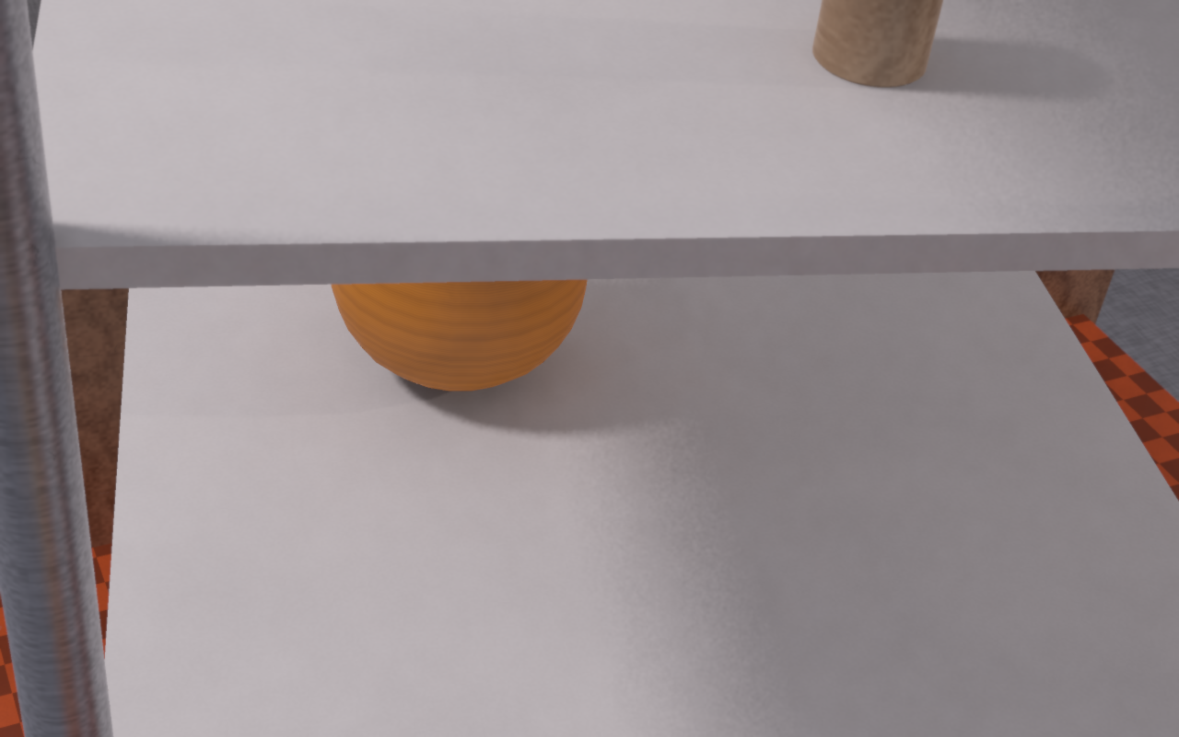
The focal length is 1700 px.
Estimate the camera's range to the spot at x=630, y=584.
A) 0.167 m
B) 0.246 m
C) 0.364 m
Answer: C
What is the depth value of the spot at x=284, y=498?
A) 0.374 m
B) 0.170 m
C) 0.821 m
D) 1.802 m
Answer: A
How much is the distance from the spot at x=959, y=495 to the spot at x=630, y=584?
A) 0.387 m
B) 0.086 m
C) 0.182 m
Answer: B
